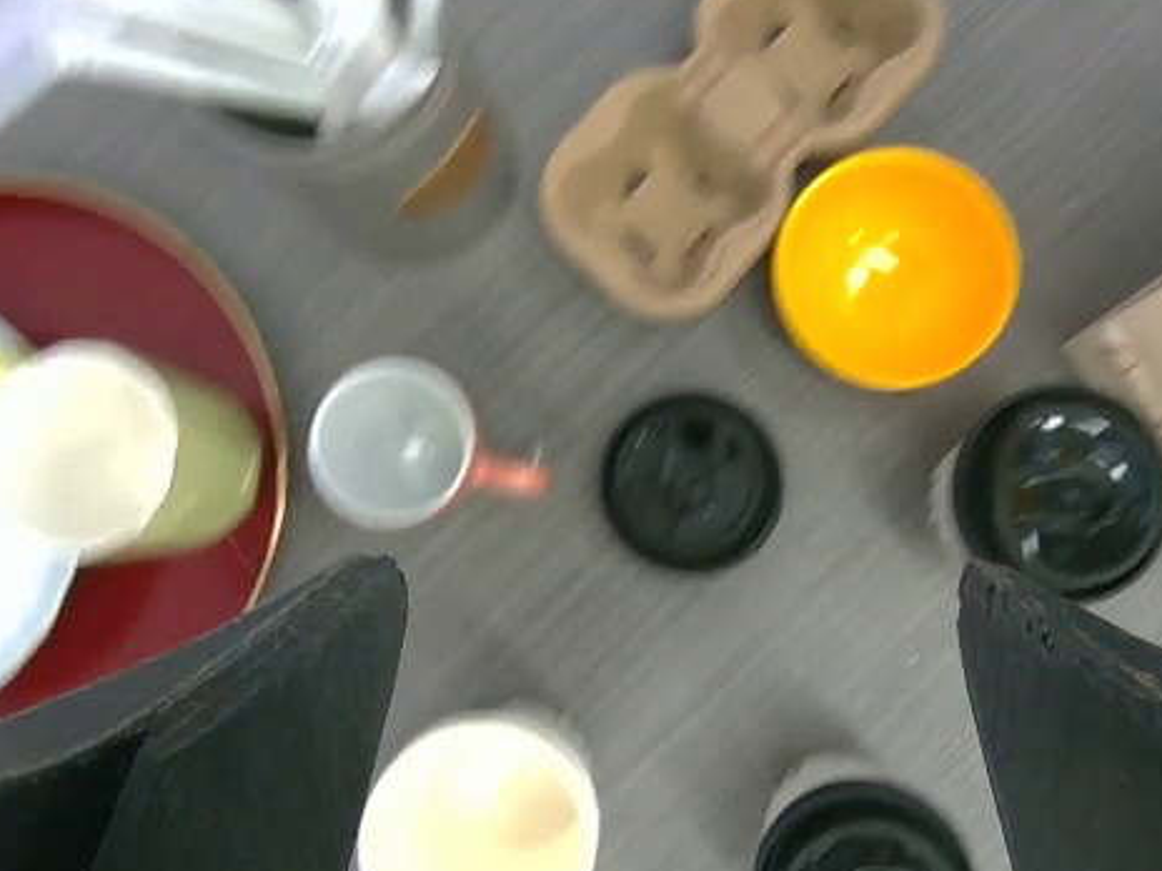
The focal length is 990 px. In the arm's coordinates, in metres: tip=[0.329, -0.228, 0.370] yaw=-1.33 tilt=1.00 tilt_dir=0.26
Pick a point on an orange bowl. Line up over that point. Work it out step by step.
Orange bowl: at (895, 261)
Spot straight below the gripper: (698, 577)
Offset right in the image ≈ 0.097 m
Offset up in the image ≈ 0.155 m
Image right, in the arm's axes = (cos(yaw), sin(yaw)) = (cos(-1.33), sin(-1.33)) = (0.238, -0.971)
Image up, in the arm's axes = (-sin(yaw), cos(yaw)) = (0.971, 0.238)
Move = offset right × image right + offset up × image up = 0.097 × (0.238, -0.971) + 0.155 × (0.971, 0.238) = (0.174, -0.057) m
New position = tip + move = (0.329, -0.228) + (0.174, -0.057) = (0.503, -0.285) m
Length of the move = √(0.174² + (-0.057)²) = 0.183 m
Already lined up (within 0.02 m)? 0.183 ≥ 0.02, so no
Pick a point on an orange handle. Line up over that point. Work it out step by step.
Orange handle: at (517, 479)
Spot straight below the gripper: (698, 577)
Offset right in the image ≈ -0.080 m
Offset up in the image ≈ 0.043 m
Image right, in the arm's axes = (cos(yaw), sin(yaw)) = (cos(-1.33), sin(-1.33)) = (0.238, -0.971)
Image up, in the arm's axes = (-sin(yaw), cos(yaw)) = (0.971, 0.238)
Move = offset right × image right + offset up × image up = -0.080 × (0.238, -0.971) + 0.043 × (0.971, 0.238) = (0.023, 0.088) m
New position = tip + move = (0.329, -0.228) + (0.023, 0.088) = (0.352, -0.140) m
Length of the move = √(0.023² + 0.088²) = 0.091 m
Already lined up (within 0.02 m)? 0.091 ≥ 0.02, so no
